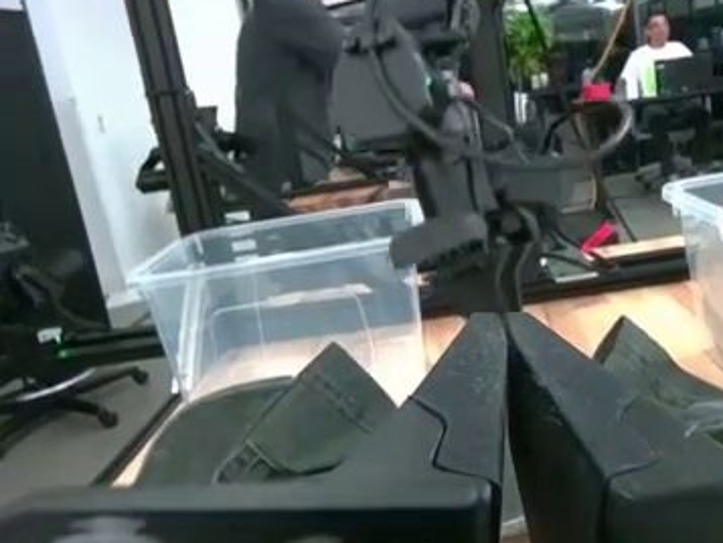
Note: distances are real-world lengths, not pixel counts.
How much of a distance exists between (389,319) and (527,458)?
19.20 inches

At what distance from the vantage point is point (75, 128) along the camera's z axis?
148.79 inches

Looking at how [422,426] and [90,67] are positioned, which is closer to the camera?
[422,426]

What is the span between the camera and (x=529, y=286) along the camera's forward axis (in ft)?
2.45

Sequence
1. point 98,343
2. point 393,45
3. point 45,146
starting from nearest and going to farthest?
point 393,45 < point 98,343 < point 45,146

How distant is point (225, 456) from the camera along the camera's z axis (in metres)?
0.51

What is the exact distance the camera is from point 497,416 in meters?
0.07

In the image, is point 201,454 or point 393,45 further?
point 201,454

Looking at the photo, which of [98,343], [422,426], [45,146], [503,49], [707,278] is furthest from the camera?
[45,146]

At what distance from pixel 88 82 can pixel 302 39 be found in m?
2.48

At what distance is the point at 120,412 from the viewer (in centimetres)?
276.4

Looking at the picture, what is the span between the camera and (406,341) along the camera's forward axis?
0.59 m

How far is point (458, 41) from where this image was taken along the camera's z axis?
1.463 ft

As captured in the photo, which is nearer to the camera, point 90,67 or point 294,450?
point 294,450

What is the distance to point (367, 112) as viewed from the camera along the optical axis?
16.08 inches

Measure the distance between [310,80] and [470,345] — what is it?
6.066 ft

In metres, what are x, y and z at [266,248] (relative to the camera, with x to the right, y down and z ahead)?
(-0.094, -0.024, 0.688)

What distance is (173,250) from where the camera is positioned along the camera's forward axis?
652mm

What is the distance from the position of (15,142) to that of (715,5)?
12.790 ft

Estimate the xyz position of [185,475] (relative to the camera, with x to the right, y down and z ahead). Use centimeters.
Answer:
(-12.6, 14.8, 51.0)

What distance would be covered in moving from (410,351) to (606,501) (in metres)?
0.53

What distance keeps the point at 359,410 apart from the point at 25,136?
3.45 meters

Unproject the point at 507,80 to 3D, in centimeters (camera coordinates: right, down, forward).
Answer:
(16.2, -21.2, 70.8)
